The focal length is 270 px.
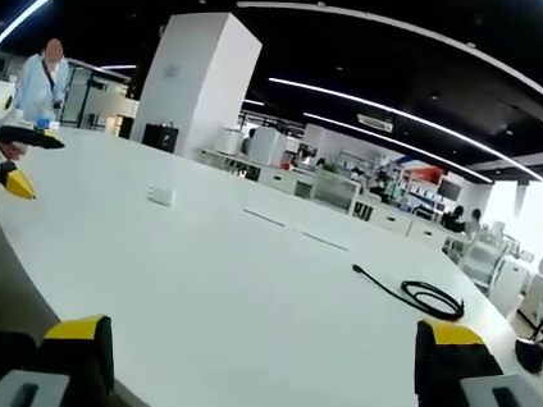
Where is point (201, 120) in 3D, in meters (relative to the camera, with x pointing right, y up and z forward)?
(-0.868, 1.038, 3.216)

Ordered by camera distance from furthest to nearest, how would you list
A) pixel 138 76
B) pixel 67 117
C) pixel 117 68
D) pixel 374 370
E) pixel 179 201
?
pixel 117 68 → pixel 67 117 → pixel 138 76 → pixel 179 201 → pixel 374 370

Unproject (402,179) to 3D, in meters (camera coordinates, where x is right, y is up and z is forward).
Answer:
(2.879, 0.522, 5.455)

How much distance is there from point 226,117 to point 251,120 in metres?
2.119

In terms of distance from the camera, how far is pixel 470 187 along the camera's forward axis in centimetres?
537.1

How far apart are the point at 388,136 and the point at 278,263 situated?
5818 millimetres

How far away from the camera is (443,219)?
114.30 inches

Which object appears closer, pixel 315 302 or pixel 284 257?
pixel 315 302

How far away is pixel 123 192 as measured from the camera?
550mm

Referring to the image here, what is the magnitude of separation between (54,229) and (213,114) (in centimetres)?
335.6

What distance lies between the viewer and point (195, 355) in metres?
0.190

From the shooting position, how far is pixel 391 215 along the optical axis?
2.421 metres

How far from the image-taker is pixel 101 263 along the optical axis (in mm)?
265

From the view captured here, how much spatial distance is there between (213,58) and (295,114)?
2.822 m

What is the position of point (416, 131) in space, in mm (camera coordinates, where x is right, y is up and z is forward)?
(3197, 1589, 5210)

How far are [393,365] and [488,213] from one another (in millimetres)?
7085

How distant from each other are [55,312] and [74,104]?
752.0 cm

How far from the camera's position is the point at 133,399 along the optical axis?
127mm

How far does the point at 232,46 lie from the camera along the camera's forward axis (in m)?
3.173

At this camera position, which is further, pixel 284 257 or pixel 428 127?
pixel 428 127

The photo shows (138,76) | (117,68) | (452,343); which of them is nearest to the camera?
(452,343)

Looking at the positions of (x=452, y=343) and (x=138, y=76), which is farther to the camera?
(x=138, y=76)

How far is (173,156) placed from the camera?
1.477 m
